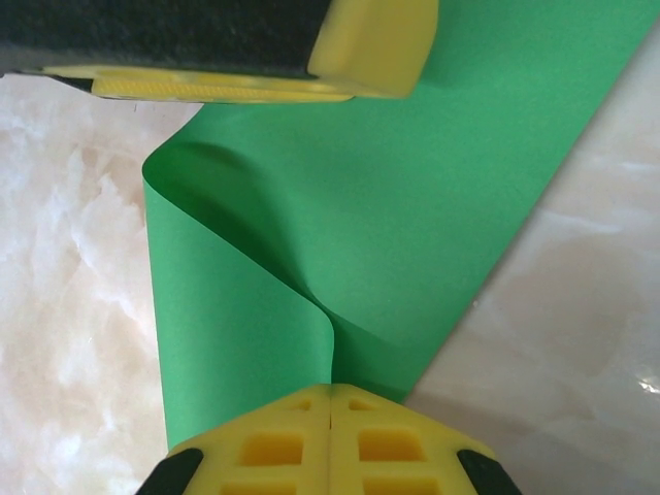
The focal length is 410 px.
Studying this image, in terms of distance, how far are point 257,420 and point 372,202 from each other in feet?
0.175

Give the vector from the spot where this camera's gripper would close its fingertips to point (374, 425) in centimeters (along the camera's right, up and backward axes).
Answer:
(0.7, 0.5, 2.3)

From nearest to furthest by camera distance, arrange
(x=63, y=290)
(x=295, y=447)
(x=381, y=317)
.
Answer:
1. (x=295, y=447)
2. (x=381, y=317)
3. (x=63, y=290)

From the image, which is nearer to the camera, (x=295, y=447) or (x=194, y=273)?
(x=295, y=447)

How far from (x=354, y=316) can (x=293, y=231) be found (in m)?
0.027

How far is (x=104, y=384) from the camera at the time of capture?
0.434 feet

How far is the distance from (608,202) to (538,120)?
0.84 inches

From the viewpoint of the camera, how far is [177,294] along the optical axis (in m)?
0.110

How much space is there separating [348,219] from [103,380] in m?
0.100

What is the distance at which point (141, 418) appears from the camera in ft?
0.406

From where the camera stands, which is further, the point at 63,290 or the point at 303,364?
the point at 63,290

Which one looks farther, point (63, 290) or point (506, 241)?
point (63, 290)

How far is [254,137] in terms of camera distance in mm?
111

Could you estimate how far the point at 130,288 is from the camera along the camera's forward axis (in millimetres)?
131

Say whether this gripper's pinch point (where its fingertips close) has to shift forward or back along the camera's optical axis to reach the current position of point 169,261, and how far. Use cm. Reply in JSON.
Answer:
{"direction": "forward", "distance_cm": 2.0}

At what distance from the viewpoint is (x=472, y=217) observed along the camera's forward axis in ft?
0.285

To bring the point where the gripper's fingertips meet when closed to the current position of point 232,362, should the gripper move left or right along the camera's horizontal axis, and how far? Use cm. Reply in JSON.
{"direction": "left", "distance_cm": 2.6}

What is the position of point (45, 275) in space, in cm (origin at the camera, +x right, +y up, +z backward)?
(-10.8, -0.9, -15.2)

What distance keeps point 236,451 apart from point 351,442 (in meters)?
0.018

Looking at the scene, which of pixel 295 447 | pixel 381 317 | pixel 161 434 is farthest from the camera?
pixel 161 434

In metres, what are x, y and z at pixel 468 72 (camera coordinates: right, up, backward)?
(0.030, 0.039, -0.089)

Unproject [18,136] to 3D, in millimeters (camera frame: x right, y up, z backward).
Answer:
(-132, 49, -170)

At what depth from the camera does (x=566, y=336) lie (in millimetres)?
78

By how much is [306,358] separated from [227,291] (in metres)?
0.027

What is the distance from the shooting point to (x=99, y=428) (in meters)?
0.132

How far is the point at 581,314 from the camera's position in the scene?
0.078m

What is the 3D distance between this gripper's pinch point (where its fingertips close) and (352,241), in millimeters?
38
